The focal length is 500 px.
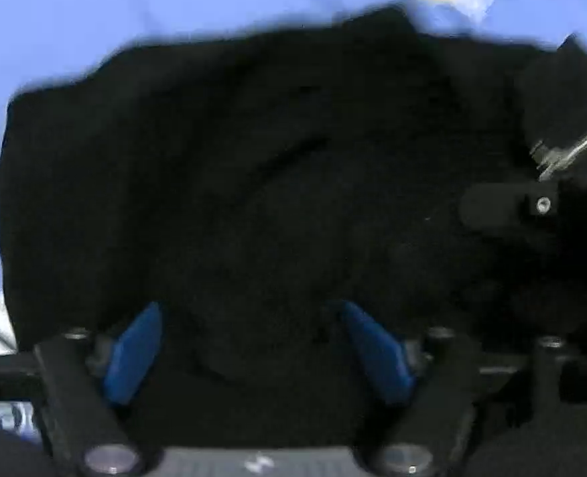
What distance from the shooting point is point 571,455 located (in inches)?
2.33

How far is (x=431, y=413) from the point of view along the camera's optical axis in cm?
7.4

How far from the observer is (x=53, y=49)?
0.264m

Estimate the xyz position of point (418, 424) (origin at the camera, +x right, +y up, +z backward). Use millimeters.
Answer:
(19, -28, -71)

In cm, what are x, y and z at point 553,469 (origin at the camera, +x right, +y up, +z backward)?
(3.6, -3.3, -5.7)

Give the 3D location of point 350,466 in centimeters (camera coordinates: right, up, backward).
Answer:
(0.8, -3.1, -6.3)

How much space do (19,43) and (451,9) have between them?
32.6 centimetres

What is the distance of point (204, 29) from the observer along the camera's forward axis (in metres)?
0.294

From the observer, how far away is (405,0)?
0.358 m

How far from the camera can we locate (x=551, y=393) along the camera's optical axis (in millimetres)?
75

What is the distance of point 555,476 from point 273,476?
3.8 cm

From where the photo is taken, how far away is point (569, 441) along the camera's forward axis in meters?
0.062

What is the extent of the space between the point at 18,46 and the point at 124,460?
0.288 metres

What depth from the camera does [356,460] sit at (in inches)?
2.53

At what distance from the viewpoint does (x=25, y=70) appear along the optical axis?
0.249 meters
